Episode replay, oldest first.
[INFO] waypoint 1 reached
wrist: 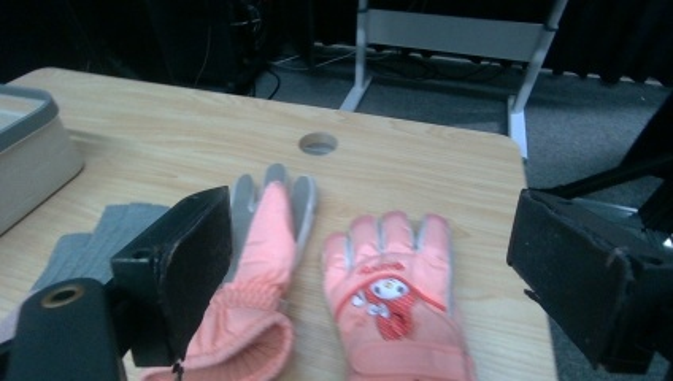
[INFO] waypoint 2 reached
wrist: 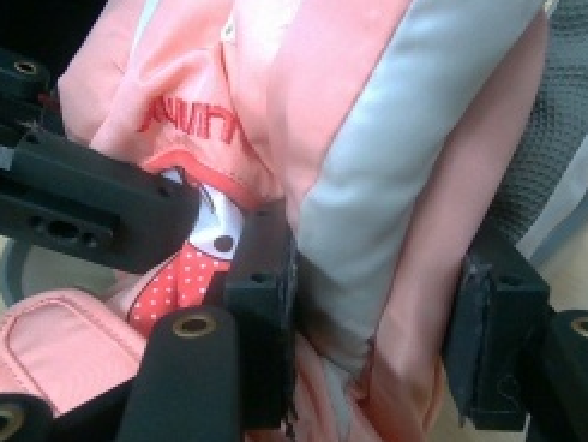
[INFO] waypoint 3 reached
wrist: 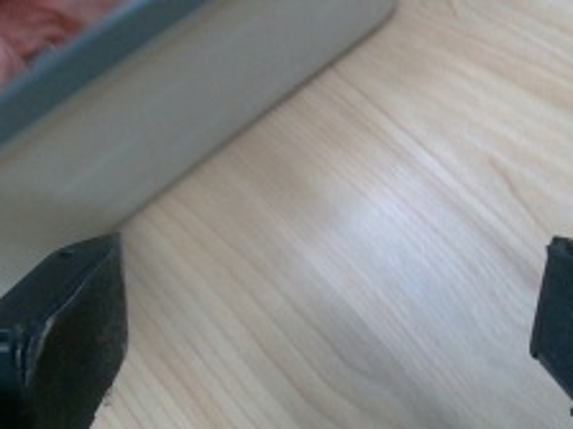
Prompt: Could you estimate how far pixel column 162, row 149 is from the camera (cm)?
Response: ~22.5 cm

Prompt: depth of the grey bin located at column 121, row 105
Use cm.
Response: ~19.4 cm

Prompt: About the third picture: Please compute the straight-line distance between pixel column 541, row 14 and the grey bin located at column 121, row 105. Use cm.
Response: ~19.5 cm

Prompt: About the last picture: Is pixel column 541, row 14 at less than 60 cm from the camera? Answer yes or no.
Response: yes

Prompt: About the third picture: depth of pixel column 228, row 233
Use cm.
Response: ~22.8 cm

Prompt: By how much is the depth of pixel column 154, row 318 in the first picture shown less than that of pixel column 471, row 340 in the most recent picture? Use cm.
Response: 12.4 cm

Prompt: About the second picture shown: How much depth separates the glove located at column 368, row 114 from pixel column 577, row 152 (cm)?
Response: ~2.3 cm

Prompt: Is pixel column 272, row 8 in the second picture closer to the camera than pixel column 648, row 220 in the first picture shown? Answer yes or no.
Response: yes

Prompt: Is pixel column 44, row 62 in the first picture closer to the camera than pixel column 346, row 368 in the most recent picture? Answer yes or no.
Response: no

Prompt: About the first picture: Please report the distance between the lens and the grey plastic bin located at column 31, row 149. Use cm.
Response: ~34.1 cm

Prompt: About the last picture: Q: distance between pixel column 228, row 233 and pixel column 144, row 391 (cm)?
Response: ~7.0 cm

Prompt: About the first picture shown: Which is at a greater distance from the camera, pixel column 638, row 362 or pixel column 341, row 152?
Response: pixel column 341, row 152

